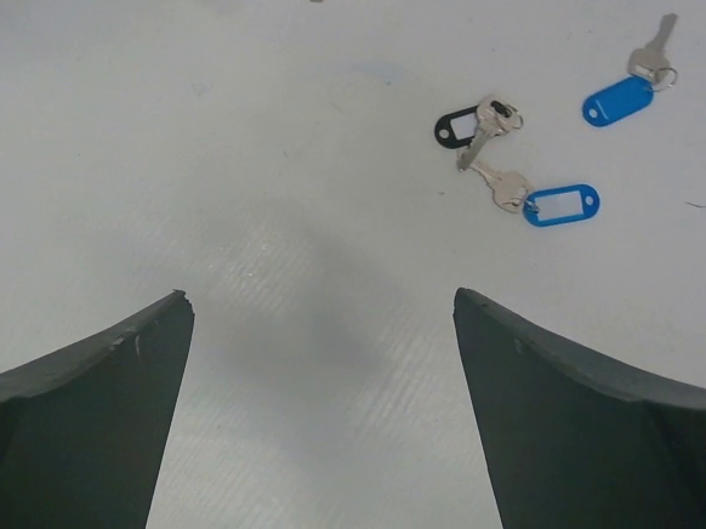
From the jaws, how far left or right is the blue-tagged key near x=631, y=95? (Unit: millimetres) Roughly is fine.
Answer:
right by 194 millimetres
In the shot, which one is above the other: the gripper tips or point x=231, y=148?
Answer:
point x=231, y=148
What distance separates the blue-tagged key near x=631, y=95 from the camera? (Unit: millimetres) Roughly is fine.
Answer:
297 millimetres
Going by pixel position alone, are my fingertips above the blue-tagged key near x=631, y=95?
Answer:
no
